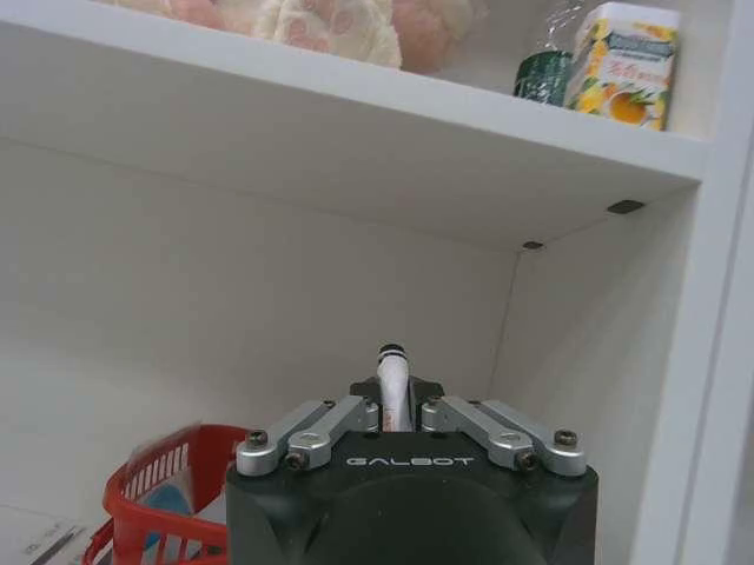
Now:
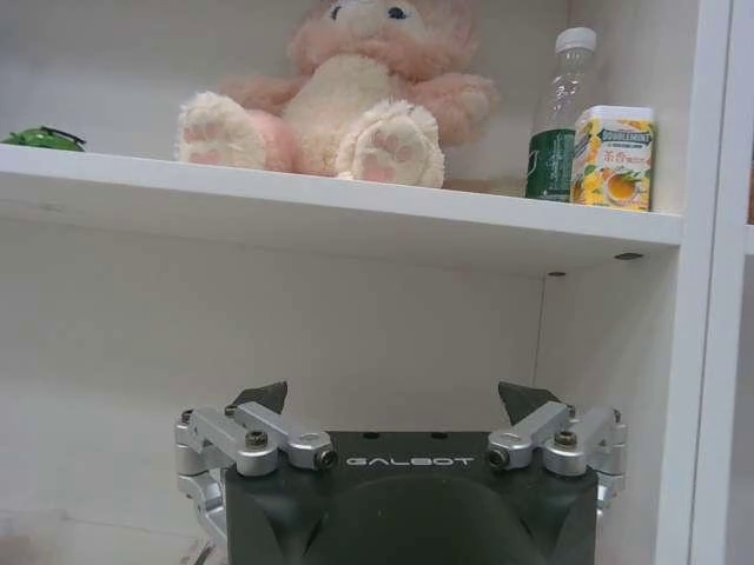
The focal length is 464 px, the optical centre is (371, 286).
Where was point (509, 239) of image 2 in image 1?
[474, 165]
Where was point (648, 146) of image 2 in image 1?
[668, 61]
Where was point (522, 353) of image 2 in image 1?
[483, 338]
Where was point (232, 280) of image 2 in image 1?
[151, 216]
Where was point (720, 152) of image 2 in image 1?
out of view
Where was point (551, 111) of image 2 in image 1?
[549, 29]
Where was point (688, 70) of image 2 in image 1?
out of view
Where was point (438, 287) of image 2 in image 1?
[394, 251]
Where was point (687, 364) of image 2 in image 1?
[694, 344]
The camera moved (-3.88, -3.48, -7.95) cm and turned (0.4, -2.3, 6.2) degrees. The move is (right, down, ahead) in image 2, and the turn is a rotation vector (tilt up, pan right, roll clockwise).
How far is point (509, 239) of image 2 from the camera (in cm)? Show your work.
Match in image 1: (474, 165)
Lens distortion: small
With the camera's turn undone = (474, 165) rotated by (-0.4, 2.3, -6.2) degrees = (480, 156)
Disparity in y = 156 − 239 = -83 px
Pixels from centre = 156 − 286 = -130 px
Depth = (focal length × move down − pixels from centre × move ahead) / disparity = (464 × (-3.48) − (-130) × (-7.95)) / (-83) = (-1614.72 − 1033.5) / (-83) = -2648.22 / (-83) = 31.9 cm
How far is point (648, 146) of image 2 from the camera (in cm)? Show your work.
Match in image 1: (668, 61)
Lens distortion: small
With the camera's turn undone = (668, 61) rotated by (-0.4, 2.3, -6.2) degrees = (667, 27)
Disparity in y = 27 − 146 = -119 px
Pixels from centre = 27 − 286 = -259 px
Depth = (focal length × move down − pixels from centre × move ahead) / disparity = (464 × (-3.48) − (-259) × (-7.95)) / (-119) = (-1614.72 − 2059.05) / (-119) = -3673.77 / (-119) = 30.9 cm
